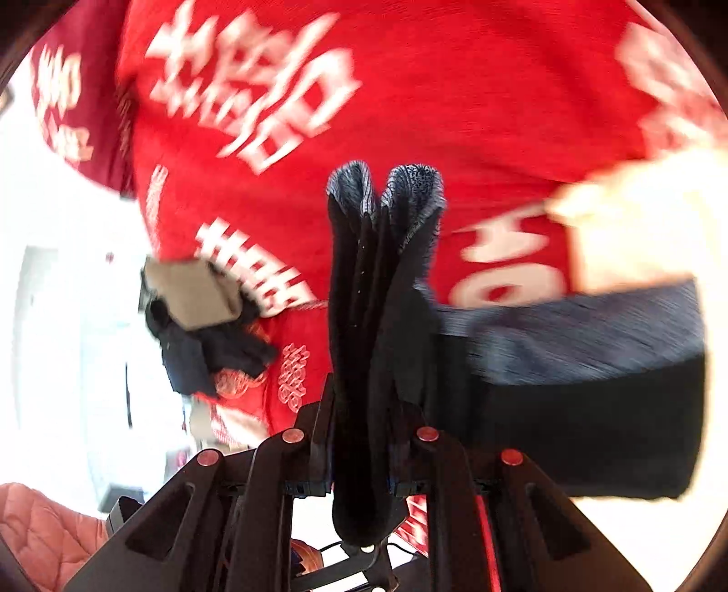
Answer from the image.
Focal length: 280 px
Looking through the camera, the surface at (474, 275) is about 32.6cm away.
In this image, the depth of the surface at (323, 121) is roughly 23.9cm.
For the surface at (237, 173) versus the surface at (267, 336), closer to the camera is the surface at (237, 173).
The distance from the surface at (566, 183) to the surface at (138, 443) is 440.5cm.
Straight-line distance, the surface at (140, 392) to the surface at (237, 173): 381.2cm.
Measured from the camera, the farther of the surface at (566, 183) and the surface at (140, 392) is the surface at (140, 392).
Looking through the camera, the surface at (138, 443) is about 259.7cm away.
